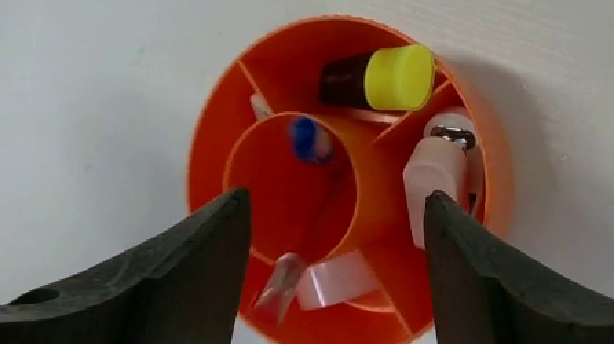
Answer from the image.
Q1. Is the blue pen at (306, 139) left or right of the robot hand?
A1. left

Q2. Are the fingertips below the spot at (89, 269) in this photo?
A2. no

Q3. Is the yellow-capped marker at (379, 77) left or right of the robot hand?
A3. right

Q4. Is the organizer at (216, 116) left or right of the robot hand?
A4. left

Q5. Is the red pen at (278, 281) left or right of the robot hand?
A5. left

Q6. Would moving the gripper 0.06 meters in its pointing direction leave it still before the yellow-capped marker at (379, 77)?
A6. yes

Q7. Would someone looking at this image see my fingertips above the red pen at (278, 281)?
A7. yes

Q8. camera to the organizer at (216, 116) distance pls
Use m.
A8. 0.266 meters

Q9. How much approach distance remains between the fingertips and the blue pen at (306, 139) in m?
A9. 0.057 meters

